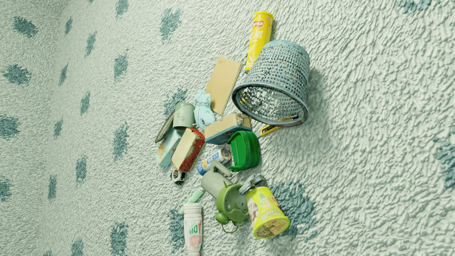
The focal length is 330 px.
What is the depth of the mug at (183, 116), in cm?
134.7
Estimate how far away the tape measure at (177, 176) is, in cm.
134.4
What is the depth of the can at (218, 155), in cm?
119.5
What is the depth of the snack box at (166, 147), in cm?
140.9
